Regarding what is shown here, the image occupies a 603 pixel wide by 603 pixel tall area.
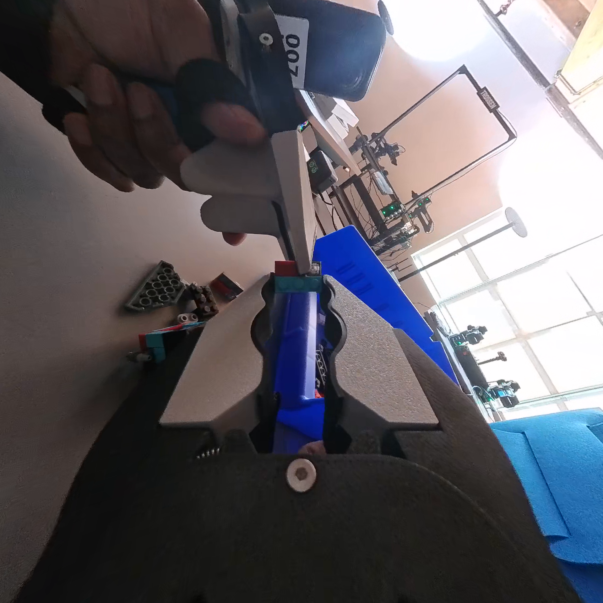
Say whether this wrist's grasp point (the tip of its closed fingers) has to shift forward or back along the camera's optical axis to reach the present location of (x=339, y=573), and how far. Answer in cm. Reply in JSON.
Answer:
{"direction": "back", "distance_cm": 11.4}

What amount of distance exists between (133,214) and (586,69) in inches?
158.56

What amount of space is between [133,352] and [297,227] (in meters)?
0.119

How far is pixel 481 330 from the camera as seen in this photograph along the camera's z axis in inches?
92.78

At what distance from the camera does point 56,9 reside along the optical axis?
11.2cm

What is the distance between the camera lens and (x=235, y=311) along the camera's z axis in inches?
4.03

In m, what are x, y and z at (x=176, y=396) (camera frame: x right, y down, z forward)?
(-0.034, 0.026, 0.069)

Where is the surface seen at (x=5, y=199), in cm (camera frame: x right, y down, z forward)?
(-15.6, -5.4, 13.4)

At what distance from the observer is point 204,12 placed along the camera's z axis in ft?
0.381

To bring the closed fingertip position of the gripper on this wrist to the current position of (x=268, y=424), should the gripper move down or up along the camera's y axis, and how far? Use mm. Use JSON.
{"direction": "down", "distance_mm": 108}

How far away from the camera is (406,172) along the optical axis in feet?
11.682

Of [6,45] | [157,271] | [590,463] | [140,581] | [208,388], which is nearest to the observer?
[140,581]

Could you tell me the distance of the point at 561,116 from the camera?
2821 millimetres

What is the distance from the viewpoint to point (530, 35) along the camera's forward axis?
288.8 cm

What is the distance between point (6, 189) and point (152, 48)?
10.8 cm

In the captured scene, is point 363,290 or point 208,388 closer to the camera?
point 208,388

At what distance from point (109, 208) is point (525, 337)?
4.219 meters

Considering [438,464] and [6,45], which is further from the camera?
[6,45]

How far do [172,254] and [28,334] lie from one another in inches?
4.05

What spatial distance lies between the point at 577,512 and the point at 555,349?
387.0cm

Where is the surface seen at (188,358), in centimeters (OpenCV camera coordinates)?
(-3.6, 1.8, 8.0)

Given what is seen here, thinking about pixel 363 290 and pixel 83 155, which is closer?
pixel 83 155

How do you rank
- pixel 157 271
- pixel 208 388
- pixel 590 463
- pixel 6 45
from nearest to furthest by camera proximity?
pixel 208 388 → pixel 6 45 → pixel 157 271 → pixel 590 463

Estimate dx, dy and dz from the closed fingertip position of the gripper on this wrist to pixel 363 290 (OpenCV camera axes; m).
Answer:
(0.088, -0.001, 0.202)

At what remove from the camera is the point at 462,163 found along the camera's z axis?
10.634 feet

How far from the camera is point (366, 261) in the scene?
32.7 centimetres

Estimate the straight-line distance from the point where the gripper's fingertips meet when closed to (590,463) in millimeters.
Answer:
487
